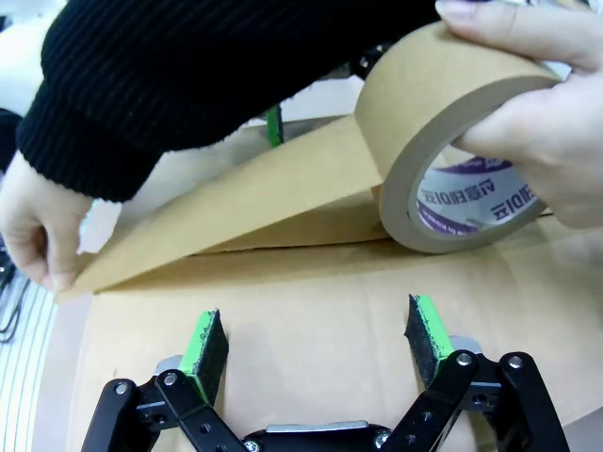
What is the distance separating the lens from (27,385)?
23.3 centimetres

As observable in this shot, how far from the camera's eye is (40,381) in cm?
23.8

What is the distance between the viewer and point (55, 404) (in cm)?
22.3

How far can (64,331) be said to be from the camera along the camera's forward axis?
27.0cm

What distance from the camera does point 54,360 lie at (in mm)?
250
